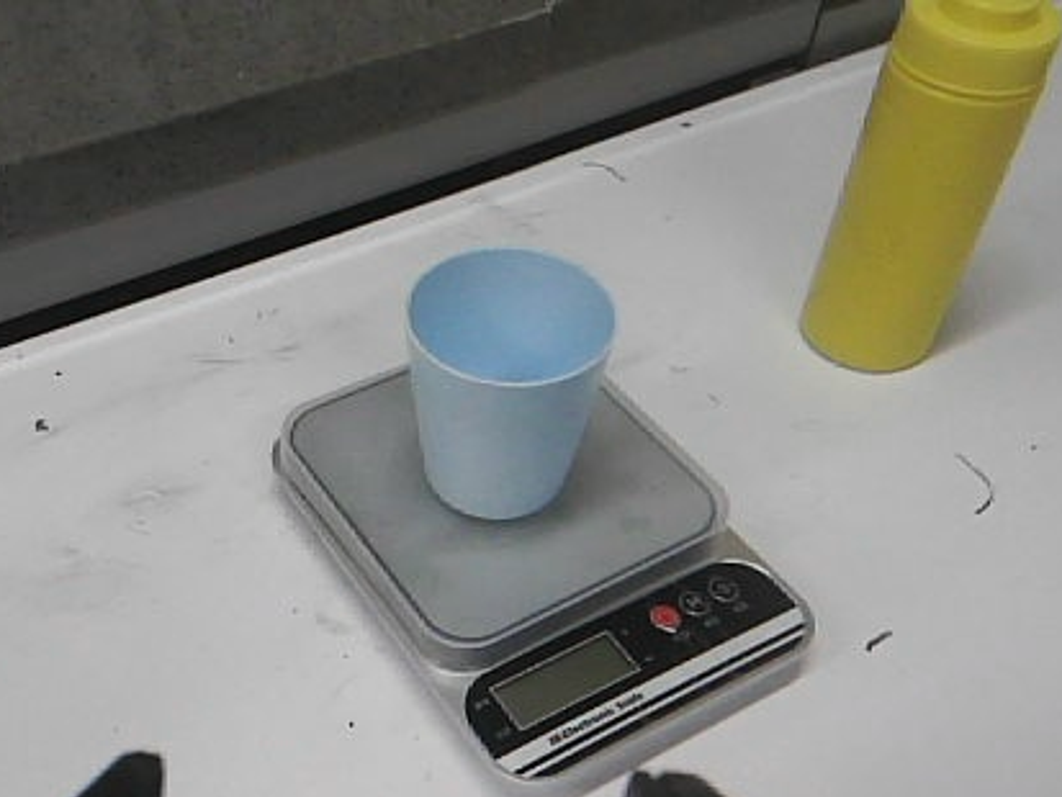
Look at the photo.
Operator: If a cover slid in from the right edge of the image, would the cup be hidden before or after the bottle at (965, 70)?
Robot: after
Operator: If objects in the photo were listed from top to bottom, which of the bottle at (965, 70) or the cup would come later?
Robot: the cup
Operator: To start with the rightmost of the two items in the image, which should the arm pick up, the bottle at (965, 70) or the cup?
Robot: the bottle
